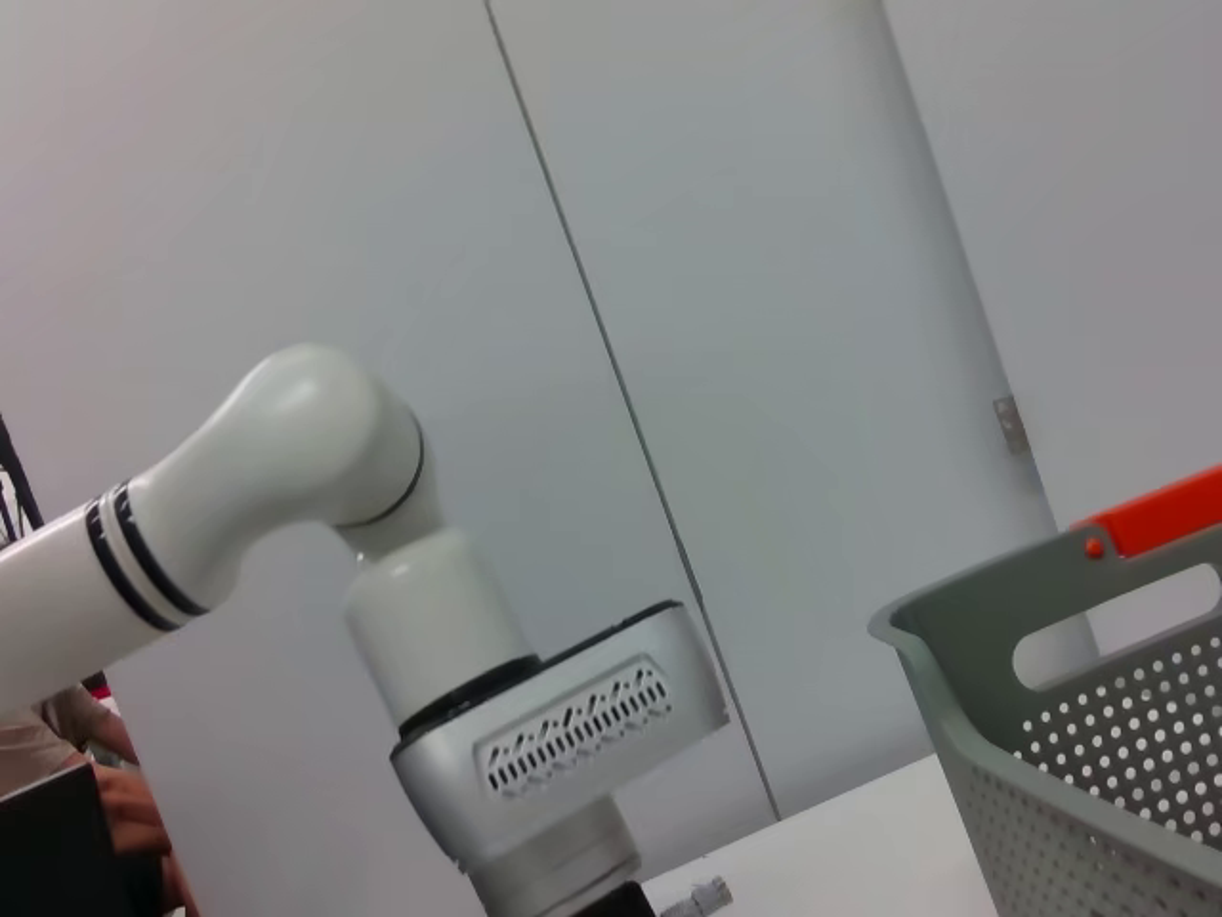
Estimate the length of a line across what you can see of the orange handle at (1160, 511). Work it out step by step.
Physical size: about 2.4 cm
Edge pixels: (1153, 491), (1172, 539)
Size in the image = sqrt((1172 - 1153)^2 + (539 - 491)^2) = 52 px
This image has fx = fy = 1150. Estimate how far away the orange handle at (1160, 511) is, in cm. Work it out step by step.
Depth = focal length * physical size / size in the image = 1150 * 2.4 / 52 = 53.1 cm
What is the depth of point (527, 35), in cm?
78.1
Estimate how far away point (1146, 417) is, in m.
0.736
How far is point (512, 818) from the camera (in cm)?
41.0
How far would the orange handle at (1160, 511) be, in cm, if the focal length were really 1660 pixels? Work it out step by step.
Depth = focal length * physical size / size in the image = 1660 * 2.4 / 52 = 76.6 cm
